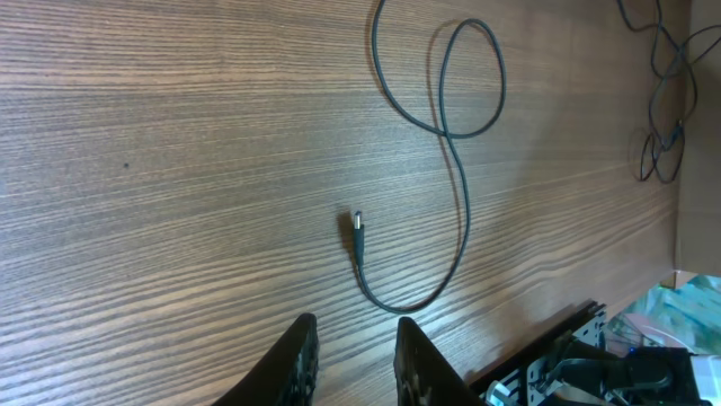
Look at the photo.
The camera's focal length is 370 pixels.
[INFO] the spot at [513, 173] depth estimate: 17.9 inches
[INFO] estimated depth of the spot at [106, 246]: 8.9 inches
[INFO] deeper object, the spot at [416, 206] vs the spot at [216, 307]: the spot at [416, 206]
